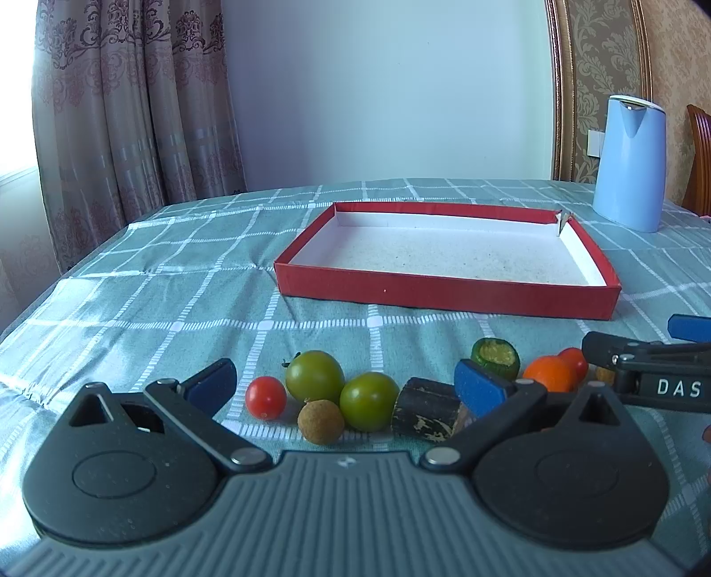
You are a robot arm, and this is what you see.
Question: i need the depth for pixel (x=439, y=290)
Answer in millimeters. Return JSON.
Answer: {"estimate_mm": 258}

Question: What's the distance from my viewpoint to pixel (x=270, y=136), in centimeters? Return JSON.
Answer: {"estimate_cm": 123}

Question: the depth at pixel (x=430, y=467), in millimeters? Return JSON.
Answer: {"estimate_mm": 58}

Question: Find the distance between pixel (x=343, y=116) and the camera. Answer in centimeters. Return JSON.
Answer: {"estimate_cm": 113}

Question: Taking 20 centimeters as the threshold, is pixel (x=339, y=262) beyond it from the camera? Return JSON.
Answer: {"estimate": true}

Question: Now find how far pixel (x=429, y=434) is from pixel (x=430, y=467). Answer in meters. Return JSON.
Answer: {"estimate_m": 0.11}

